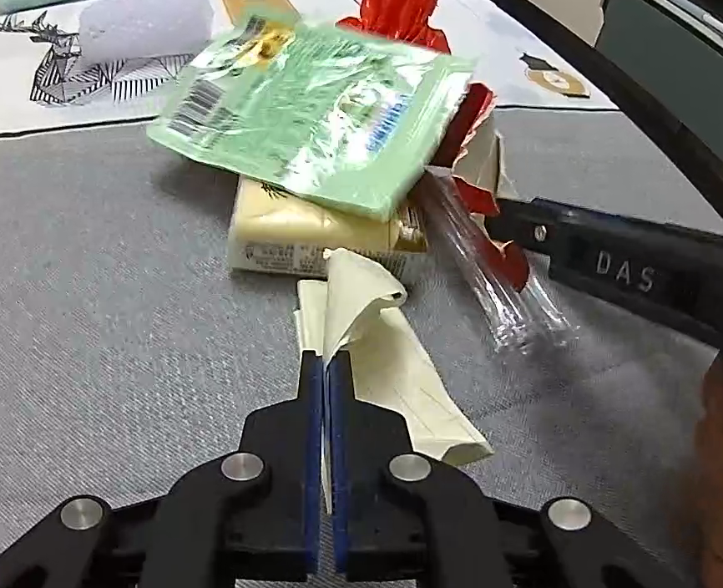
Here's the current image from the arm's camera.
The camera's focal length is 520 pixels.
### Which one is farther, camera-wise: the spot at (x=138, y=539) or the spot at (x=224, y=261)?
the spot at (x=224, y=261)

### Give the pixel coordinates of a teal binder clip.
I can't answer that: there isn't a teal binder clip in the photo.

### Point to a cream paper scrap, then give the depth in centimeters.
(x=394, y=362), 15.7 centimeters

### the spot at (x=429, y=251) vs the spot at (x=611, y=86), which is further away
the spot at (x=611, y=86)

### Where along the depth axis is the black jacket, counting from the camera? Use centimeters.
I don't see the black jacket anywhere in the frame.

